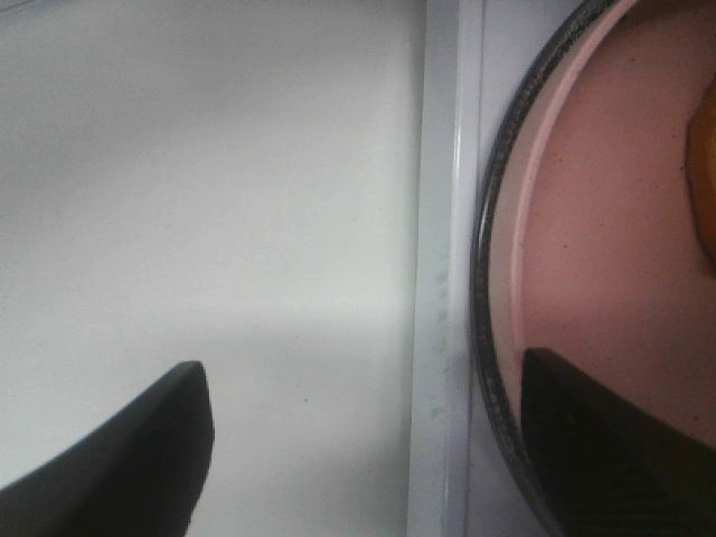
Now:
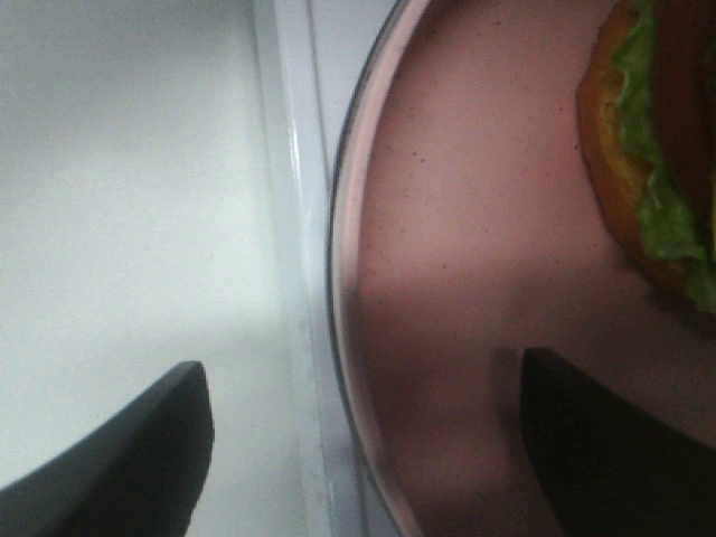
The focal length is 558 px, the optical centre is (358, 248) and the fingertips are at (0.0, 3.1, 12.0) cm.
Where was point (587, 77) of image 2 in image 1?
[700, 112]
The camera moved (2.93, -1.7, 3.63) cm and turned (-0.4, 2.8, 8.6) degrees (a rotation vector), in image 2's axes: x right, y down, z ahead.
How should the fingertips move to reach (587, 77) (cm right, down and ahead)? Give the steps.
Match in image 1: (700, 112)
Lens distortion: too large to triangulate
Depth by eye ≈ 14.2 cm
Right of the camera = (x - centre x) · depth / focal length = (587 - 358) · 14.2 / 558 = 5.8 cm
Down from the camera = (y - centre y) · depth / focal length = (77 - 248) · 14.2 / 558 = -4.4 cm
Offset = (right, down, depth) - fingertips = (5.8, -4.4, 14.2) - (0.0, 3.1, 12.0) = (5.8, -7.5, 2.2) cm
Is that point where the fingertips would close? no
